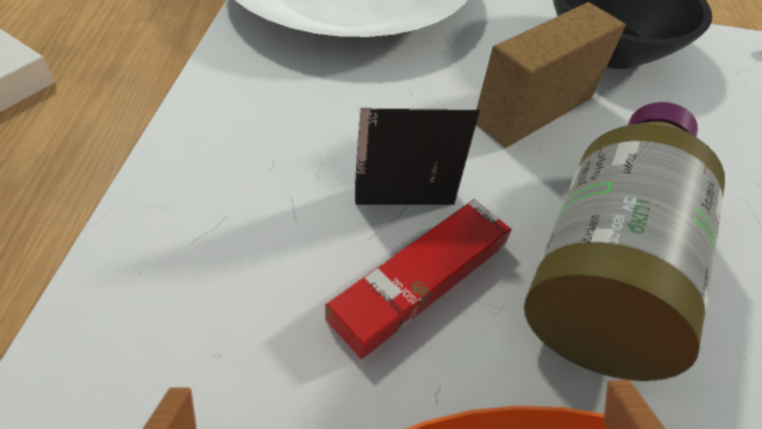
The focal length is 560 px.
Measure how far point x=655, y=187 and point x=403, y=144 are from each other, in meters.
0.10 m
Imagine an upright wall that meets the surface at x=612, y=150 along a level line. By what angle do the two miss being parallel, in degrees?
45°
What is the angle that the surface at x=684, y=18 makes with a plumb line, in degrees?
31°
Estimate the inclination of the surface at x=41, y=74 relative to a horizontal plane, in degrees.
90°
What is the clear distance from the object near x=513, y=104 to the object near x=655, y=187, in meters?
0.04 m
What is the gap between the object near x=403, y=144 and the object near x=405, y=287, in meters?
0.01 m
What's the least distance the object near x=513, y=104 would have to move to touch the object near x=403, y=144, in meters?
0.04 m
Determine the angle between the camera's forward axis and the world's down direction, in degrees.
39°
